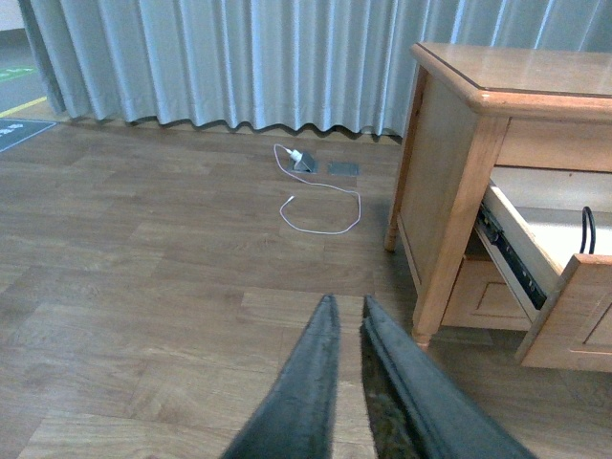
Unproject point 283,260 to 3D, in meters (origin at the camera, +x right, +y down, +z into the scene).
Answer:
(-0.057, 0.067, 0.993)

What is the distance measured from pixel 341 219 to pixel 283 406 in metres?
1.109

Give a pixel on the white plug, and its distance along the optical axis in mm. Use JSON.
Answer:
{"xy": [295, 155], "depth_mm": 1472}

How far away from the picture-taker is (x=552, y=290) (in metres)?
0.368

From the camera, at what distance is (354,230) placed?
1118mm

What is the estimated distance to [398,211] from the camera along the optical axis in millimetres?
953

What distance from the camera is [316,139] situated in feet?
5.685

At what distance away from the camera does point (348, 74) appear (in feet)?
5.351

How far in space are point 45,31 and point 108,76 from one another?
0.882 ft

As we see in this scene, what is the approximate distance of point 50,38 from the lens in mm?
1581

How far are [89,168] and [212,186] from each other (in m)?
0.501

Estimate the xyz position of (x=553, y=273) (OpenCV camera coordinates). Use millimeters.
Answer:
(241, 38, 368)

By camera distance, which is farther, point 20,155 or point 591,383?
point 20,155

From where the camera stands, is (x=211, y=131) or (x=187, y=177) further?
(x=211, y=131)

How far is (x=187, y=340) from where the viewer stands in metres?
0.766

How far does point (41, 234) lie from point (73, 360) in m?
0.508

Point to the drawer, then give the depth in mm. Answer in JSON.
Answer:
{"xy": [521, 240], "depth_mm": 429}

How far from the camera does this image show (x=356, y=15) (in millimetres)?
1502

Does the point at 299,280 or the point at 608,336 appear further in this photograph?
the point at 299,280
